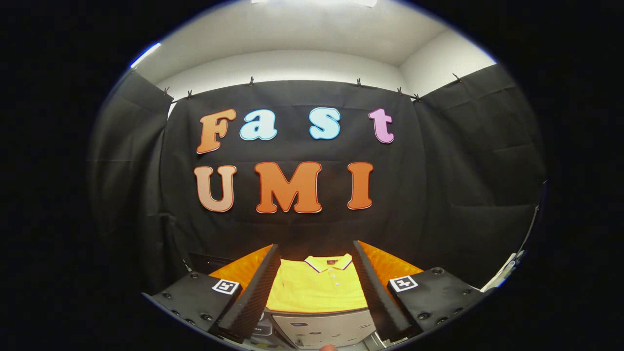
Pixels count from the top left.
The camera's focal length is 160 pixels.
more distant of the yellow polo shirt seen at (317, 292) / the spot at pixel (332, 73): the spot at pixel (332, 73)
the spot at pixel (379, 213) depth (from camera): 0.972 m
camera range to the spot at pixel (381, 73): 1.160 m
